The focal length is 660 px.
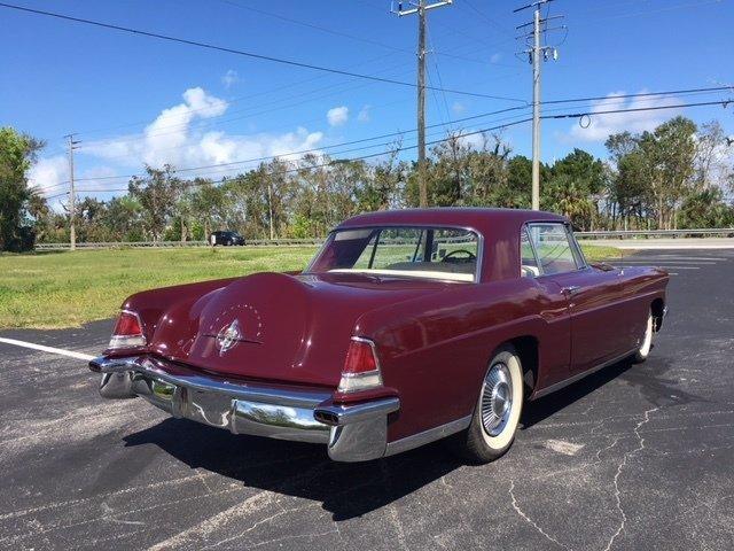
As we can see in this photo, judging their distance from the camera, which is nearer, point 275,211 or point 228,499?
point 228,499

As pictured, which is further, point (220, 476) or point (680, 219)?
point (680, 219)

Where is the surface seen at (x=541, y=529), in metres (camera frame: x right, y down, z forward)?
(0.83, 1.20, 3.09)

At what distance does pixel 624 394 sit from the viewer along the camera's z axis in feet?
17.7

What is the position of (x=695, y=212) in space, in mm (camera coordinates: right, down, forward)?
(27275, -5188, 54406)

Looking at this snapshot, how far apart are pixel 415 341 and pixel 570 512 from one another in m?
1.15

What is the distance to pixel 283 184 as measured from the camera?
70312 mm

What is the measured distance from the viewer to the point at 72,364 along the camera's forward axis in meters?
6.96

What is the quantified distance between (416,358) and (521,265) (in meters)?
1.46

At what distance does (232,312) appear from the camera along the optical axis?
3.64m

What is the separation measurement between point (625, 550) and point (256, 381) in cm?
189

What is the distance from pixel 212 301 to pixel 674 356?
506cm

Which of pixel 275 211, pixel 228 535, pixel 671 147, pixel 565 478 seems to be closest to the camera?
pixel 228 535

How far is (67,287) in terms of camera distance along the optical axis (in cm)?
1628

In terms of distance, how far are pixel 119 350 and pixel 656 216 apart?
62585 mm

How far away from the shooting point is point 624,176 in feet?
193

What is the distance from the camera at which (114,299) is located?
43.1 ft

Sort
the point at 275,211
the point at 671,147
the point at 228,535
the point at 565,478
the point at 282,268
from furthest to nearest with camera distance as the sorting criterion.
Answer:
1. the point at 275,211
2. the point at 671,147
3. the point at 282,268
4. the point at 565,478
5. the point at 228,535

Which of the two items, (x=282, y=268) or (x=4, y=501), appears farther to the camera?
(x=282, y=268)

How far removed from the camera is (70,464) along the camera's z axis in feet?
13.2

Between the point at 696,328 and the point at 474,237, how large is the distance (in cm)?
538

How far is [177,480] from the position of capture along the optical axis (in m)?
3.76

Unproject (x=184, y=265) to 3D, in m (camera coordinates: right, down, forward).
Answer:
(-7.52, -0.40, 26.94)
